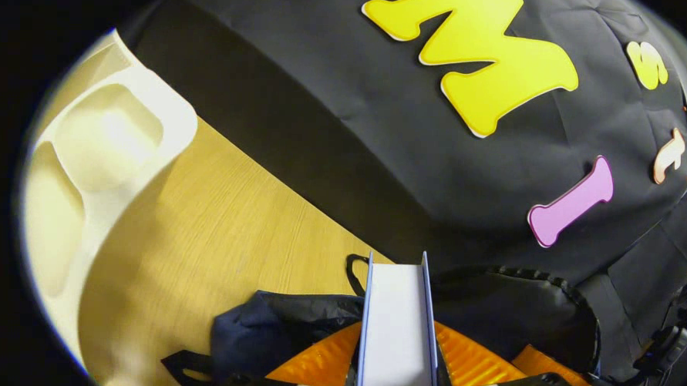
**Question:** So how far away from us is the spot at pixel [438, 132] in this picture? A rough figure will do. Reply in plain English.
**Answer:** The spot at pixel [438, 132] sits about 41 cm away.

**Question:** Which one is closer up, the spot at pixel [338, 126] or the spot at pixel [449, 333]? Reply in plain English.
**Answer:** The spot at pixel [449, 333], I think.

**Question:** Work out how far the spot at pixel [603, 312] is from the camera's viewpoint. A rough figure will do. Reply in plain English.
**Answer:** The spot at pixel [603, 312] sits about 33 cm away.

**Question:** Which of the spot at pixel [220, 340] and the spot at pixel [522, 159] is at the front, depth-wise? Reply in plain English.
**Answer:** Looks like the spot at pixel [220, 340].

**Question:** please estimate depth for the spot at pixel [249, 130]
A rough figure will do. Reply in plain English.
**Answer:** 41 cm.

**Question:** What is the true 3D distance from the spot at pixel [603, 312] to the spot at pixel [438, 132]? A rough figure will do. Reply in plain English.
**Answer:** Approximately 78 cm.

